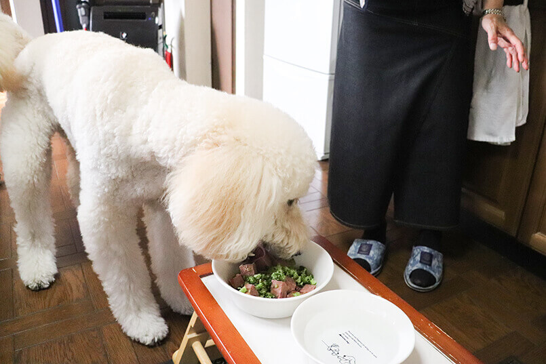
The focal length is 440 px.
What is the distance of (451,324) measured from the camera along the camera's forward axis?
1.33m

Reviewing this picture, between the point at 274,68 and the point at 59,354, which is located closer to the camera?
the point at 59,354

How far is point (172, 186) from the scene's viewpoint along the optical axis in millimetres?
828

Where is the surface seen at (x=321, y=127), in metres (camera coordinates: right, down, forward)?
(0.26, -0.30, 2.38)

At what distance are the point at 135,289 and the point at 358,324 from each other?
672 mm

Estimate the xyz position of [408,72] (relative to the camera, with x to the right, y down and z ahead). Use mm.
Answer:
(409, -329, 1320)

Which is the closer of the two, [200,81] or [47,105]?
[47,105]

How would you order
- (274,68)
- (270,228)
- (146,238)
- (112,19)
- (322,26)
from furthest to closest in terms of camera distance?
(112,19) > (274,68) > (322,26) > (146,238) > (270,228)

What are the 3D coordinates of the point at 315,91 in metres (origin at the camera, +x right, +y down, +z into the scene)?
(0.23, -0.49, 2.35)

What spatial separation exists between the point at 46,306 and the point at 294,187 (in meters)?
0.99

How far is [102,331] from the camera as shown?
127 centimetres

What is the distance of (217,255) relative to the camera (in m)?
0.81

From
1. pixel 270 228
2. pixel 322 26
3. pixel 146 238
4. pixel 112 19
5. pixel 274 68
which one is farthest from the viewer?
pixel 112 19

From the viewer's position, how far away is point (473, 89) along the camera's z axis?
55.9 inches

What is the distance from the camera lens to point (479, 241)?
174 cm

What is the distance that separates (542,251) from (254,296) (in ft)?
3.65

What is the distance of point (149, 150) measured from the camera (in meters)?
0.93

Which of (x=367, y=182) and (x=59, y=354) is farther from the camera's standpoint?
(x=367, y=182)

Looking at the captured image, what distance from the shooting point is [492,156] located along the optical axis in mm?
1534

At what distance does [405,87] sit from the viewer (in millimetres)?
1332

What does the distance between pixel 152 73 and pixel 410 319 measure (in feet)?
2.53

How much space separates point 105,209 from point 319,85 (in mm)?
1514

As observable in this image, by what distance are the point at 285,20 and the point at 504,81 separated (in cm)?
137
